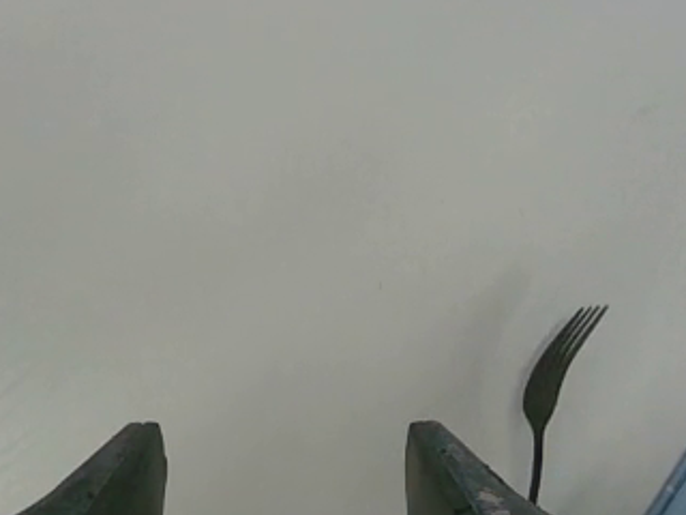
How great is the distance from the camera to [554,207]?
46.4 cm

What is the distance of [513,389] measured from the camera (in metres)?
0.426

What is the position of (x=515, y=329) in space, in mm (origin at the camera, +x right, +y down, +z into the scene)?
(80, 34, 436)

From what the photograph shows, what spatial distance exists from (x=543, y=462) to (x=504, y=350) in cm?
5.4

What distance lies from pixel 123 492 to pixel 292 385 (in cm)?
27.8

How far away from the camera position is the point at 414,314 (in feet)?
1.369

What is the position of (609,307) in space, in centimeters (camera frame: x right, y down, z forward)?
(13.0, 2.5, 46.0)

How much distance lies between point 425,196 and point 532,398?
0.347 ft

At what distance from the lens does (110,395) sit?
1.169 ft

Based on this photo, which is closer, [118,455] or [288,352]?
[118,455]

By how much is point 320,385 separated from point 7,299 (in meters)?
0.132

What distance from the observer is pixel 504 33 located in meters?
0.483

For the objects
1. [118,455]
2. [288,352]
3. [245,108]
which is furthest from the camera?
[245,108]

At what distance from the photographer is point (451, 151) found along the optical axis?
450 millimetres

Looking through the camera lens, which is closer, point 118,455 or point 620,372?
point 118,455

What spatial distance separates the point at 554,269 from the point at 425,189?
75 millimetres

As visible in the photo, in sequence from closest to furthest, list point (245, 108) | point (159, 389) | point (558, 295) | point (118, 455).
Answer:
point (118, 455)
point (159, 389)
point (245, 108)
point (558, 295)

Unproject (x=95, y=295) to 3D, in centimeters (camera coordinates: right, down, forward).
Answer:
(-9.9, 1.5, 36.5)

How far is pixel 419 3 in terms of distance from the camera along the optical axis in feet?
1.535

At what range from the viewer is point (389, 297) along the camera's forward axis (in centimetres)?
41.5

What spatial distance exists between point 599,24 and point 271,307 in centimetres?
25.0

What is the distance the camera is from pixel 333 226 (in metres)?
0.415

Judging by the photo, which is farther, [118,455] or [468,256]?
[468,256]
